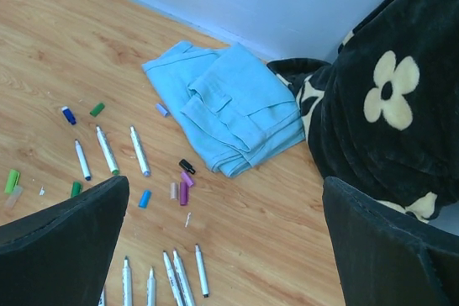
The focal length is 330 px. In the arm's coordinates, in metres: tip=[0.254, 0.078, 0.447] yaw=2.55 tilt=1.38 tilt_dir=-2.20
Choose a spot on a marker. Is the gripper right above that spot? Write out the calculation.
Marker: pixel (171, 275)
Where the gripper would land: (190, 284)
Offset right in the image: about -0.032 m
Offset up in the image: about 0.013 m
Image right, in the arm's axes = (cos(yaw), sin(yaw)) = (cos(2.55), sin(2.55)) = (-0.830, 0.558)
Image up, in the arm's axes = (-sin(yaw), cos(yaw)) = (-0.558, -0.830)
Move = offset right * image right + offset up * image up = -0.032 * (-0.830, 0.558) + 0.013 * (-0.558, -0.830) = (0.019, -0.029) m
Goal = tip + move = (0.254, 0.078) + (0.019, -0.029) = (0.273, 0.049) m
Distance to move = sqrt(0.019^2 + (-0.029)^2) = 0.035 m
Lined up (within 0.02 m)? 0.035 >= 0.02, so no
